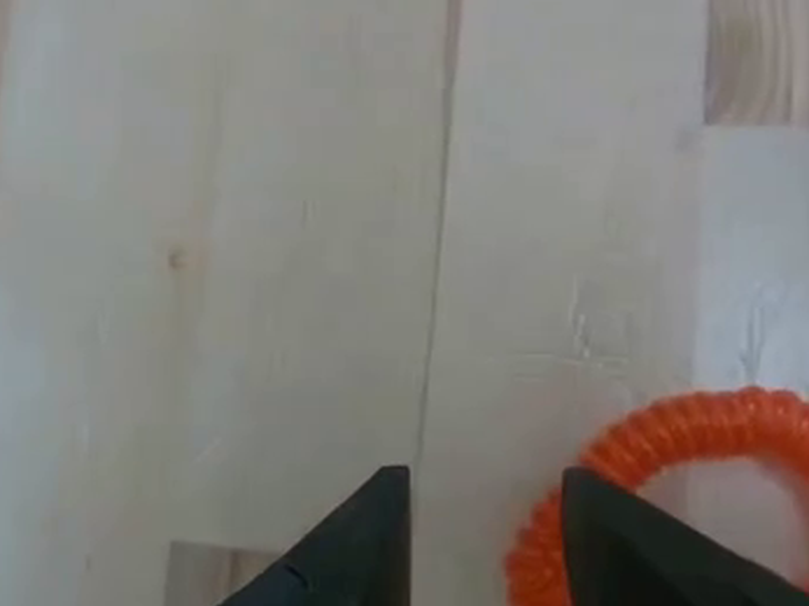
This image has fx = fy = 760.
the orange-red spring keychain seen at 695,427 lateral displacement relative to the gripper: Right: 3 centimetres.
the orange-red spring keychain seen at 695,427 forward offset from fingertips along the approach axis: 1 centimetre.
